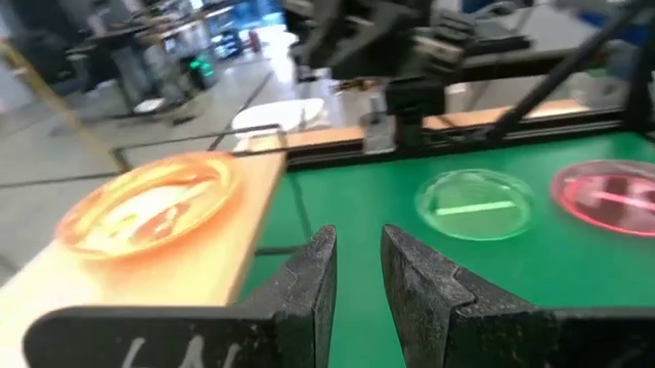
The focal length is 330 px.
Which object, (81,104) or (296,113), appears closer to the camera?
(296,113)

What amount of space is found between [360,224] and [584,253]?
10.34 inches

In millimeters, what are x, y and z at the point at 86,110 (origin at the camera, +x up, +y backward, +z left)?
(935, -4027, 2993)

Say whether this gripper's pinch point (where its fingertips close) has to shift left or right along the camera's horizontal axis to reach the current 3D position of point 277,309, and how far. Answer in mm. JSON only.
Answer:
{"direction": "left", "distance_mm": 19}

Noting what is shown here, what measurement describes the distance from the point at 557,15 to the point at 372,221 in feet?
3.327

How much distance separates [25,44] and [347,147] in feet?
14.575

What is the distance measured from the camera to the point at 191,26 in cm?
413.8

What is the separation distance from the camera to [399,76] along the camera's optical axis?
0.293m

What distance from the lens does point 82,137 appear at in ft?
11.827

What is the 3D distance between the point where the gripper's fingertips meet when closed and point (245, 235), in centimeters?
16.7

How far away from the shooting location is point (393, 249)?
9.0cm

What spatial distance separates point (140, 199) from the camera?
309mm

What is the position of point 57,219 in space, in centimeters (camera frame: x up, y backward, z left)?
(-22.5, -227.2, 188.8)

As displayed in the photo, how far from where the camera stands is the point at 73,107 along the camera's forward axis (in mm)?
4139

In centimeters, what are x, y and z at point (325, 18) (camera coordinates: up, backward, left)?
(13.8, -27.0, 0.3)

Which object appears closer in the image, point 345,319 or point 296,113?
point 345,319

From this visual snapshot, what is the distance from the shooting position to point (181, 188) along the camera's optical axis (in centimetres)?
31.7

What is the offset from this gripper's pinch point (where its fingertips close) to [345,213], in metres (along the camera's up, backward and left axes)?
(-0.020, -0.387, -0.013)

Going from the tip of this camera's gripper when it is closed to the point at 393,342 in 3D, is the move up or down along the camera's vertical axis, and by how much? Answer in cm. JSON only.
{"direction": "down", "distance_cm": 13.2}

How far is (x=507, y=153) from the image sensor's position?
55.3 centimetres

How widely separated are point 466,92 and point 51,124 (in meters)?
5.166

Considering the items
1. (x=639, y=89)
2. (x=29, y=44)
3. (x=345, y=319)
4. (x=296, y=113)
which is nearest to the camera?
(x=345, y=319)

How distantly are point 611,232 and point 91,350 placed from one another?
1.622 ft

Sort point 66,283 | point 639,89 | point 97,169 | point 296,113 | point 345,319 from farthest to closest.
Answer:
point 97,169 → point 296,113 → point 639,89 → point 345,319 → point 66,283

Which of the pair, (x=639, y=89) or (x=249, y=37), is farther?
(x=249, y=37)

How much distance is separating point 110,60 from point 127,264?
160.21 inches

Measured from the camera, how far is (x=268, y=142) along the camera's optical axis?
2.451 ft
